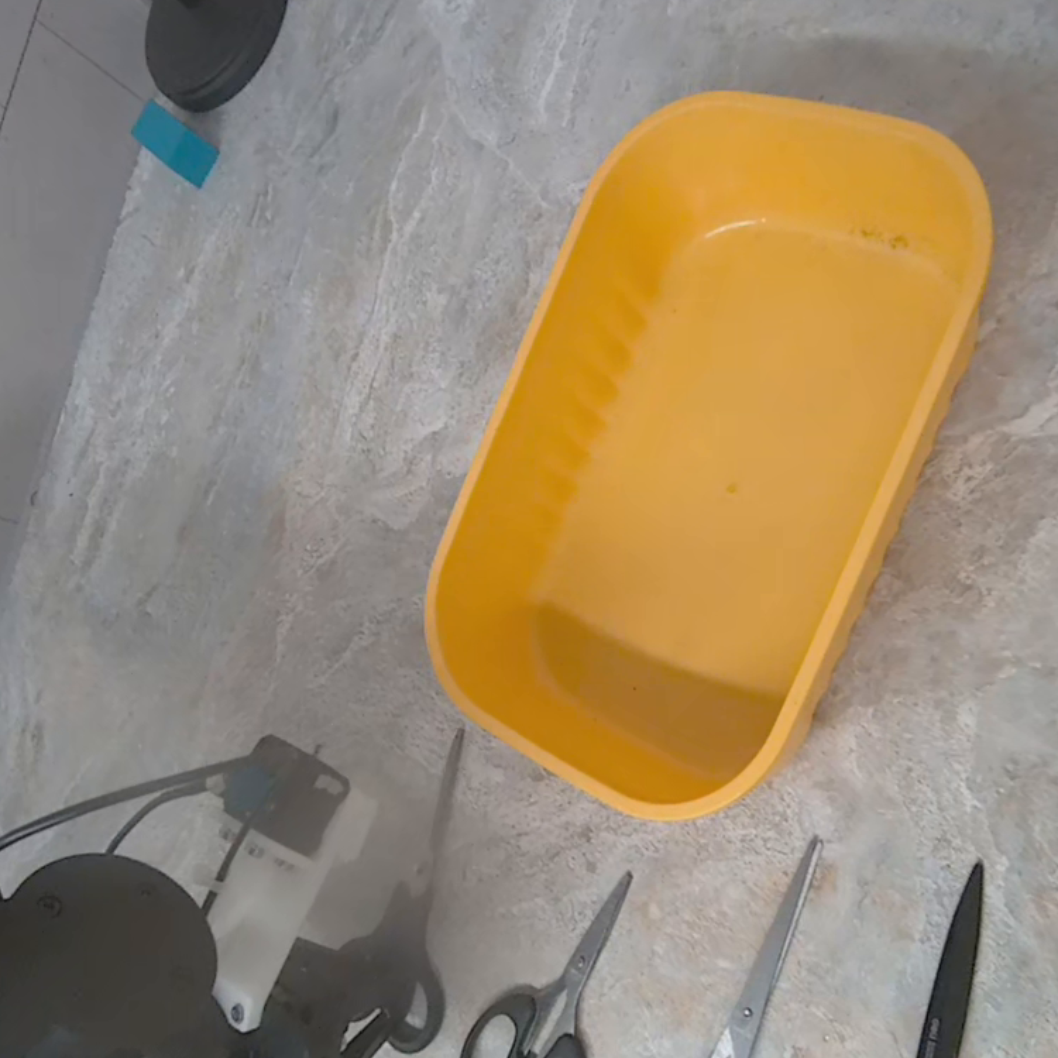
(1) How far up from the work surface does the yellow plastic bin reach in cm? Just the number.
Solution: 6.0
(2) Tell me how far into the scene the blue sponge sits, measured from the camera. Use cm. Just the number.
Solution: 62.2
